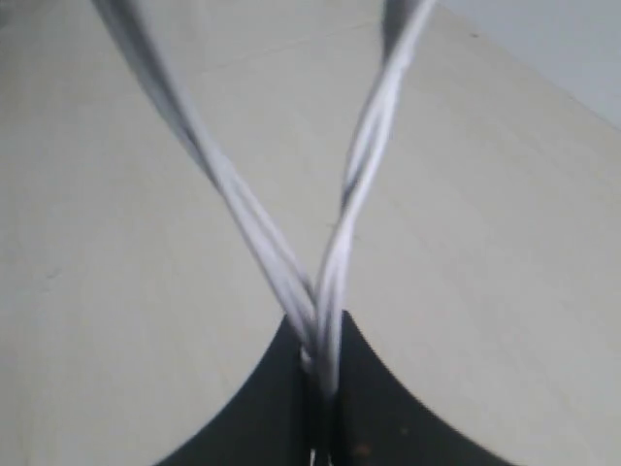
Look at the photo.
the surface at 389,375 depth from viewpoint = 8.6 cm
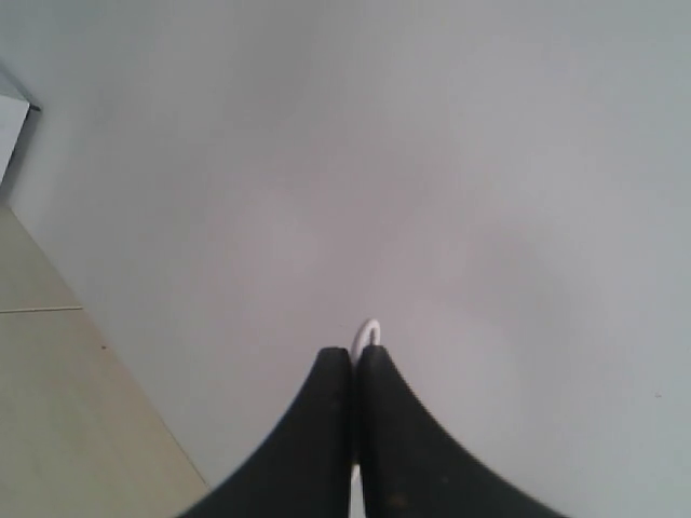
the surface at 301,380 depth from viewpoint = 70.9 cm
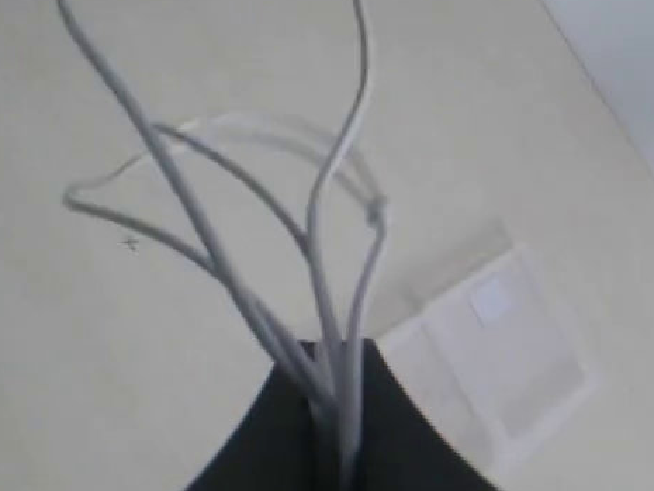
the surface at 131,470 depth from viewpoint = 36.0 cm
